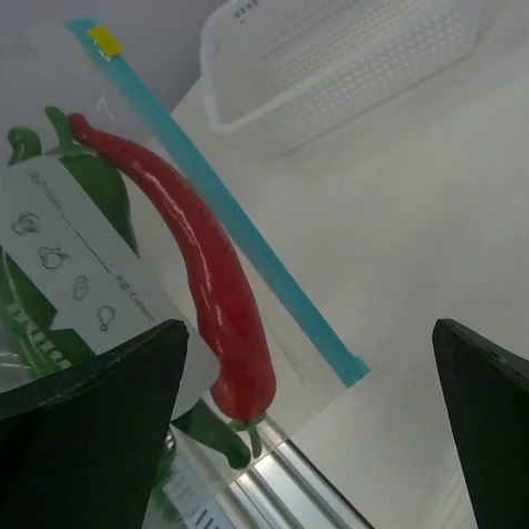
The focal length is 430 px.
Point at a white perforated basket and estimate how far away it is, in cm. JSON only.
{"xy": [293, 66], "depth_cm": 64.3}
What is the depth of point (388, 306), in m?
0.420
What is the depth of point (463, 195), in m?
0.432
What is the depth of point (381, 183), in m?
0.485
